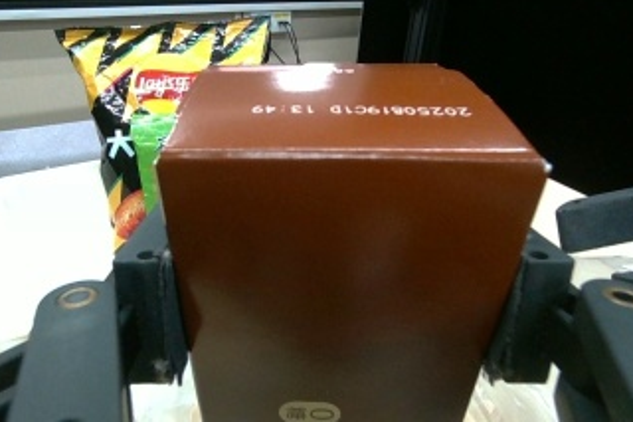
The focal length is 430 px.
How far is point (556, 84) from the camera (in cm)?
113.6
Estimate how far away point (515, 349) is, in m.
0.069
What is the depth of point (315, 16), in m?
1.749
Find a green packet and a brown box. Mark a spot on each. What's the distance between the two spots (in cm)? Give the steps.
Green packet: at (151, 125), depth ~ 32.9 cm
Brown box: at (353, 175), depth ~ 5.5 cm
Offset in the image plane ~ 12.1 cm
Depth offset = 32.9 - 5.5 = 27.4 cm
Total distance = sqrt(offset in the image plane**2 + depth offset**2) = sqrt(12.1**2 + 27.4**2) = 30.0 cm
